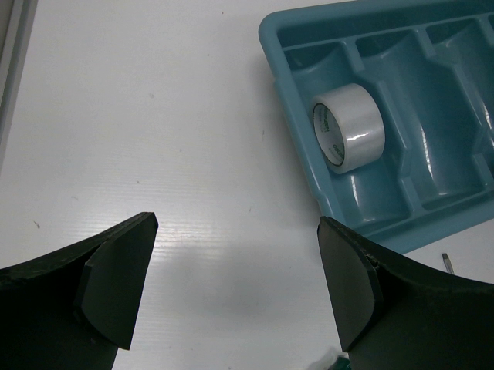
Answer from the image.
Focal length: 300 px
From the wrist camera's view, which side of the tape roll faces away from the gripper: right or left?
right
If I draw an arrow from the tape roll to the gripper, does it point left or right?
left
